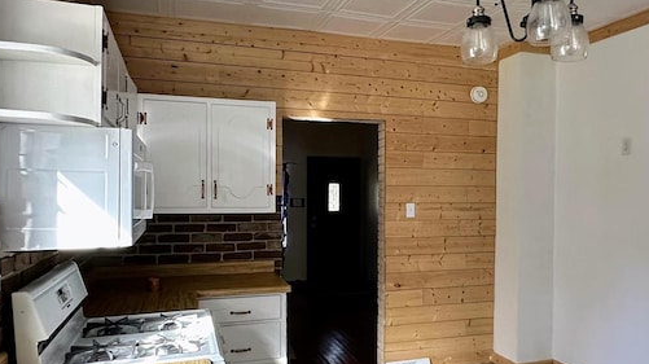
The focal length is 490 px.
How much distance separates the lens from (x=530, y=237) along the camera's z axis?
12.1ft

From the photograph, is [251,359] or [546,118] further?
[546,118]

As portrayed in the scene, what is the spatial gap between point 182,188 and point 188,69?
0.87 metres

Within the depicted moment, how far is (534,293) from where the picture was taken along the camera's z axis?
370cm

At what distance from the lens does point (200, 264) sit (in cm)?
333

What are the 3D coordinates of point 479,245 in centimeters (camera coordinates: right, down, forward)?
(127, 52, 394)

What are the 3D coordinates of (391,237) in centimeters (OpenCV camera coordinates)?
(52, 43, 371)

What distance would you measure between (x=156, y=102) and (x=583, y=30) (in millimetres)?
2316

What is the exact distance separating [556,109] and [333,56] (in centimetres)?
178

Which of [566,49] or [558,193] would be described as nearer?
[566,49]

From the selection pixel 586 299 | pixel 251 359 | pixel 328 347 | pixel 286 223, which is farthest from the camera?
pixel 286 223

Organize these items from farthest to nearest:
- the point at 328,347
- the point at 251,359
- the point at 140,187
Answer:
the point at 328,347 → the point at 251,359 → the point at 140,187

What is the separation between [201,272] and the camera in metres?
3.33

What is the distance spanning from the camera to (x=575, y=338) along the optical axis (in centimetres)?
356

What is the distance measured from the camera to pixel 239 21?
337cm

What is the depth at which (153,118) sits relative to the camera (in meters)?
2.98

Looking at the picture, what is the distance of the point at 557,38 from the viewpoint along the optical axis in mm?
1571

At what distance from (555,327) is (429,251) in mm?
1137

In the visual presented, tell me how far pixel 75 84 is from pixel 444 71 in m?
2.87

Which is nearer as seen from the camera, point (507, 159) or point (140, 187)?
point (140, 187)

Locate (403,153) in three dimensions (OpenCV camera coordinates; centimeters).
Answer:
(61, -22, 375)

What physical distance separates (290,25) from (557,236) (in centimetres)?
256

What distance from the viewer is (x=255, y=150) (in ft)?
10.3
